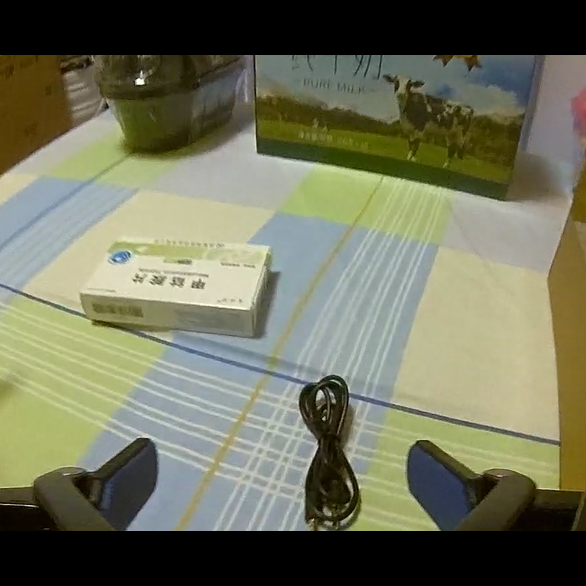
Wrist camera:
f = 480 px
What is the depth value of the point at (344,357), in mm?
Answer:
Approx. 300mm.
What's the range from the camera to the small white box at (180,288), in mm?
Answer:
Approx. 310mm.
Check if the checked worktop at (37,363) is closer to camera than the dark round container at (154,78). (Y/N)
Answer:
Y.
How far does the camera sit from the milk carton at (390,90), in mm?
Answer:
Approx. 436mm.
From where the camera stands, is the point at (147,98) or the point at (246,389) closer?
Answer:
The point at (246,389).
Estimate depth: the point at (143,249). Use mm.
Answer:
Approx. 343mm.
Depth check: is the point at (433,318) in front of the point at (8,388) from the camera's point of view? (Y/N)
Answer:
N.
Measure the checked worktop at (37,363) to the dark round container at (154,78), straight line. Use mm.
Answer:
Approx. 323mm.
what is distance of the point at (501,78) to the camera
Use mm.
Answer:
Approx. 389mm.
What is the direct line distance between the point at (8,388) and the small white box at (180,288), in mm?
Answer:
Approx. 133mm.
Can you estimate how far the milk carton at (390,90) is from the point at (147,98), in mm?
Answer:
Approx. 249mm.
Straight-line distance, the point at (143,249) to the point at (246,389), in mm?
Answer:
Approx. 136mm.
